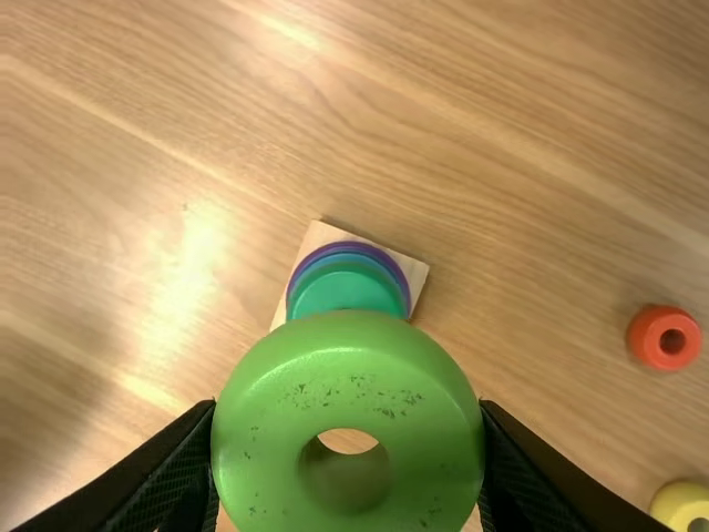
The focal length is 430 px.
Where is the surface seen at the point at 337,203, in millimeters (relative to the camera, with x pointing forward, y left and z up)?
(297, 7, 45)

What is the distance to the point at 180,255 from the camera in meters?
0.30

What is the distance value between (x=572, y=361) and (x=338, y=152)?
220mm

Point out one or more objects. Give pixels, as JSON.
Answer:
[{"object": "yellow ring", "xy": [670, 504]}, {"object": "light green ring", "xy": [278, 444]}]

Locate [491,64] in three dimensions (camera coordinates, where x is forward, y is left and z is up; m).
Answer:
(0.286, -0.096, 0.136)

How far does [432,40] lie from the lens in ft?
0.94

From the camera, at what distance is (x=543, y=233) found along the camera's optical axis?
0.967 ft

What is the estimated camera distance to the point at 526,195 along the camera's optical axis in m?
0.29

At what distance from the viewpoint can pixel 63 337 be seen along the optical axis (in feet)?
1.01

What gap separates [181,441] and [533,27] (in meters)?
0.32

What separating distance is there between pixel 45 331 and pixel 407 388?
0.33m

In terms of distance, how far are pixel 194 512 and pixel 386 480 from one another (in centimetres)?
3.8

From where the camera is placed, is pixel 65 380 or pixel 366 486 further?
pixel 65 380

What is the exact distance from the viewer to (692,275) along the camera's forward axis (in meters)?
0.29

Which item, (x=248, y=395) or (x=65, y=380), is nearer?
(x=248, y=395)

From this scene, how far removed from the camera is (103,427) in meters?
0.31

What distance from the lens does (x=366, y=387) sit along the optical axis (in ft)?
0.26

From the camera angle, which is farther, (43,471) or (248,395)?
(43,471)
